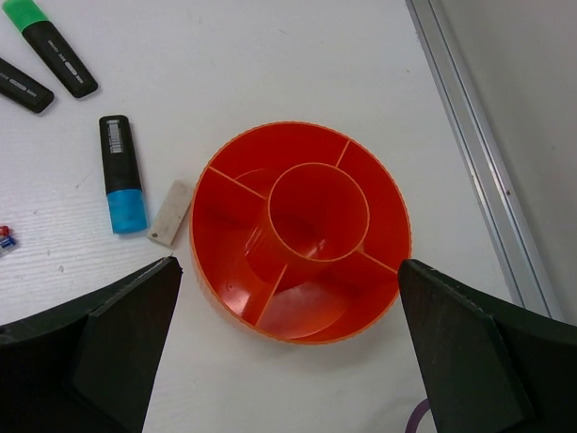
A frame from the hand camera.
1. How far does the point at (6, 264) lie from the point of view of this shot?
Approximately 10.6 inches.
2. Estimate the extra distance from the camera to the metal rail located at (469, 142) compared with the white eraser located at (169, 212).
5.5 inches, approximately.
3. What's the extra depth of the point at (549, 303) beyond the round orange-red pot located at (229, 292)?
4.0 inches behind.
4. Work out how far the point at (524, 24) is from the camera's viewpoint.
Approximately 17.4 inches.
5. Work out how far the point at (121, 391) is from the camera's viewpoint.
The depth is 4.0 inches.
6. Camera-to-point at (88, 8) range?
The camera is 13.9 inches from the point at (88, 8).
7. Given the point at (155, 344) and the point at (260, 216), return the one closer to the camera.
The point at (155, 344) is nearer the lens.
